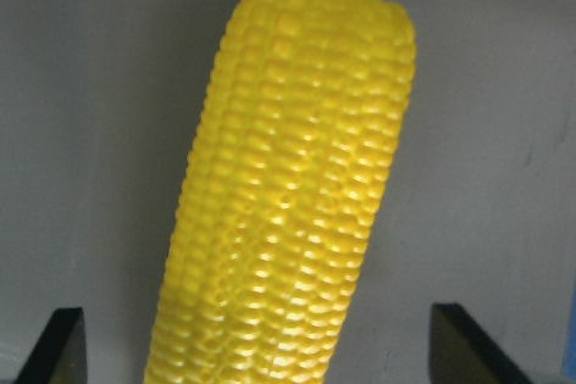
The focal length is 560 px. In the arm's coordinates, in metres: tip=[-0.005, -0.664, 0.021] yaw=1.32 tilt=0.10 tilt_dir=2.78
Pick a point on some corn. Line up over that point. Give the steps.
Corn: pixel (291, 157)
Going straight down, the gripper lands at: (252, 319)
Offset right in the picture: about 0.007 m
Offset up in the picture: about 0.048 m
Picture right, in the arm's axes = (cos(yaw), sin(yaw)) = (cos(1.32), sin(1.32)) = (0.248, 0.969)
Picture up, in the arm's axes = (-sin(yaw), cos(yaw)) = (-0.969, 0.248)
Move = offset right * picture right + offset up * picture up = 0.007 * (0.248, 0.969) + 0.048 * (-0.969, 0.248) = (-0.045, 0.019) m
New position = tip + move = (-0.005, -0.664) + (-0.045, 0.019) = (-0.050, -0.645) m
Distance to move = sqrt((-0.045)^2 + 0.019^2) = 0.049 m
Lined up before moving (within 0.02 m)? 0.049 >= 0.02, so no
